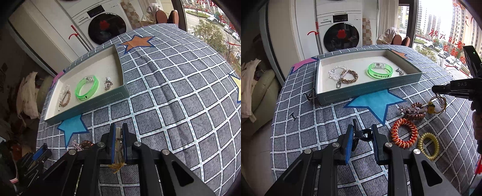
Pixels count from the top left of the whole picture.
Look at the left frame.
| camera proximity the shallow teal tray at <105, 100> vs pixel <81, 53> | the shallow teal tray at <105, 100> |
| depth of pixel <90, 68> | 30.8 centimeters |
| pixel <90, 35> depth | 93.5 centimeters |
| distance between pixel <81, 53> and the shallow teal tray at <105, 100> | 131.2 centimeters |
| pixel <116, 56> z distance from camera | 27.9 centimeters |
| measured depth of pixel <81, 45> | 104.4 centimeters |
